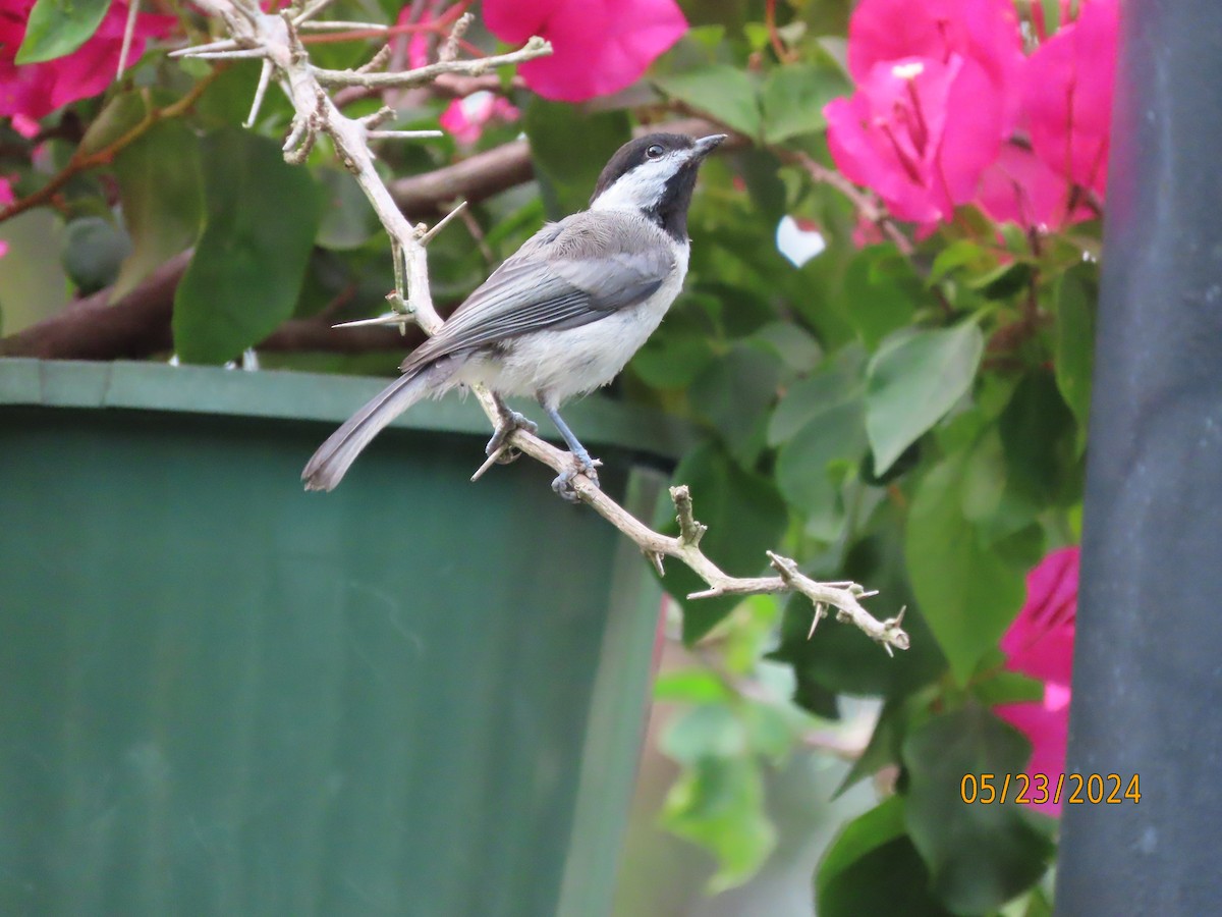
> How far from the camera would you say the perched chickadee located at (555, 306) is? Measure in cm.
~44.4 cm.
